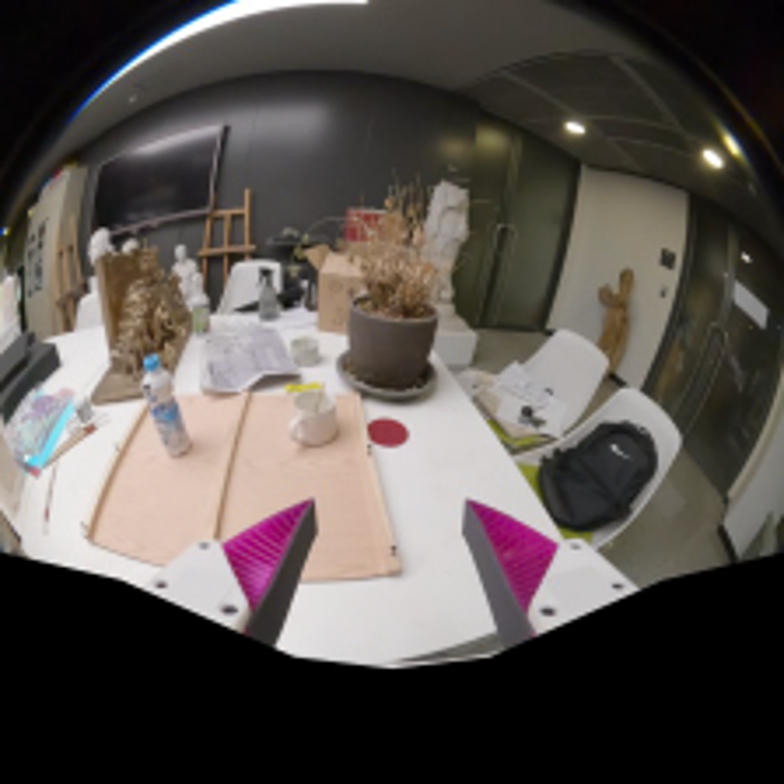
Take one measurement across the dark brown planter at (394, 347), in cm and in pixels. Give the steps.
Physical size ~ 19.4 cm
Opposite edges: (349, 339), (428, 354)
Size in pixels = sqrt((428 - 349)**2 + (354 - 339)**2) = 80 px
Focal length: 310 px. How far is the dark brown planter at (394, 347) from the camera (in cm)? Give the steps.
Distance from the camera = focal length * physical size / size in pixels = 310 * 19.4 / 80 = 75.2 cm
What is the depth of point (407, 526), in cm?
46.3
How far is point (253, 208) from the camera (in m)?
2.039
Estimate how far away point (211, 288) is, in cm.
227.8
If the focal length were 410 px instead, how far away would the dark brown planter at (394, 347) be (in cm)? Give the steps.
Distance from the camera = focal length * physical size / size in pixels = 410 * 19.4 / 80 = 99.4 cm
